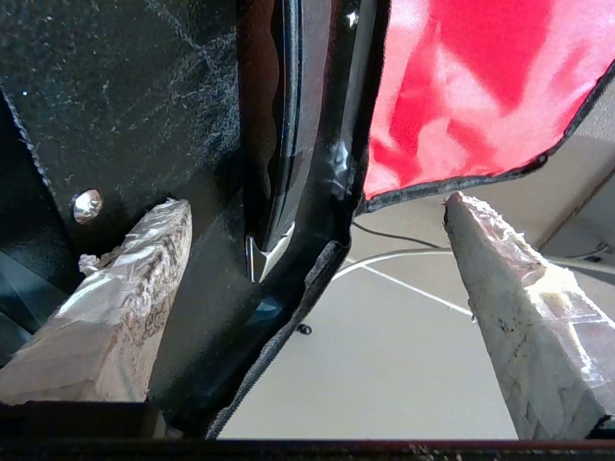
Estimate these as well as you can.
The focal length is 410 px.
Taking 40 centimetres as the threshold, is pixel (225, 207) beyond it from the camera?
No.
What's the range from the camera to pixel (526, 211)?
In this image, the depth of pixel (526, 211) is roughly 48.1 centimetres.
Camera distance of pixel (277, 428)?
From the lens, pixel (277, 428) is about 61.1 centimetres away.
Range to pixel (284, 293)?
Measured from the camera, pixel (284, 293) is 22.6 centimetres away.
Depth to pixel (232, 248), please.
The depth of pixel (232, 248) is 17.6 centimetres.
